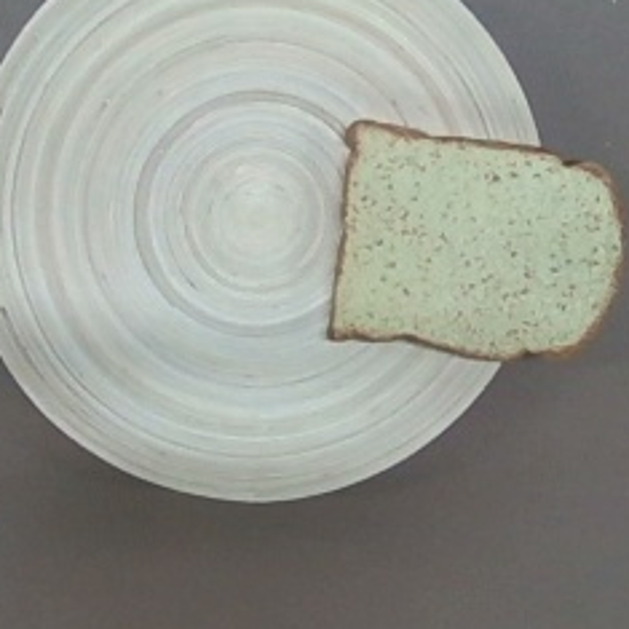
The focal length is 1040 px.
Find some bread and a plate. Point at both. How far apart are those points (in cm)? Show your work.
Bread: pixel (483, 244), depth ≈ 52.2 cm
Plate: pixel (156, 156), depth ≈ 55.1 cm
Gap across the image ≈ 17.4 cm
Depth gap = 55.1 - 52.2 = 2.9 cm
Distance = √(gap across the image² + depth gap²) = √(17.4² + 2.9²) = 17.6 cm
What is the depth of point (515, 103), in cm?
52.2
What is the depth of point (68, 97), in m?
0.53
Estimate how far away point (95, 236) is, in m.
0.55
